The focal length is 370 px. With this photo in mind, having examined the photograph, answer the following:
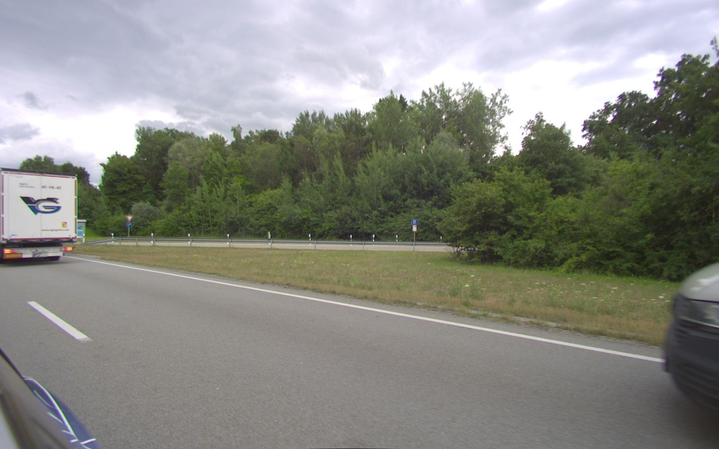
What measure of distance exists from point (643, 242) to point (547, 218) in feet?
11.9

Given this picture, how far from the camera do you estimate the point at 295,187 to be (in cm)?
6390

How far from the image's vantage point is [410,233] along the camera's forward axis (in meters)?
42.2

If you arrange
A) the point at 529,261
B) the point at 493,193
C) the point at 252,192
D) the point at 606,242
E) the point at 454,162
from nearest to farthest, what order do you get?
the point at 606,242 → the point at 529,261 → the point at 493,193 → the point at 454,162 → the point at 252,192

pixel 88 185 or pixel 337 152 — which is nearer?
pixel 88 185

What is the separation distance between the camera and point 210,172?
6843 centimetres

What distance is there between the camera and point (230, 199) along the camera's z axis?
208 feet

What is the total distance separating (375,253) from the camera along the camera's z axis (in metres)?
29.2

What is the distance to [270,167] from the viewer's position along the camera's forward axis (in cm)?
6670

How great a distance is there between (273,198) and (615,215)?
1748 inches

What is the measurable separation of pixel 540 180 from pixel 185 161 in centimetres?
6820

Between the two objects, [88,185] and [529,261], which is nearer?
[88,185]

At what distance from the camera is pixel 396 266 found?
19148 millimetres

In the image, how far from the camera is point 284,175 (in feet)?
219

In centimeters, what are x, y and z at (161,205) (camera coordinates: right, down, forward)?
(-3808, -339, 7383)

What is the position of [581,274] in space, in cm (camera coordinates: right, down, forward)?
(922, 203, 1511)

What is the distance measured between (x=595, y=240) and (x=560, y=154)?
2770cm

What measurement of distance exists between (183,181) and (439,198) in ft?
162

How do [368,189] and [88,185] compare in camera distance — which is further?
[368,189]

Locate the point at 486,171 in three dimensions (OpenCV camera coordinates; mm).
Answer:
(16770, -6351, 47317)

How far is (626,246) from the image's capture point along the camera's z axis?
1490 cm

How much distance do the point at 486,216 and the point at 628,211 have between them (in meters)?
5.87

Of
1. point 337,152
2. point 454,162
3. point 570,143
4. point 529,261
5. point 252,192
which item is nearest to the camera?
point 529,261
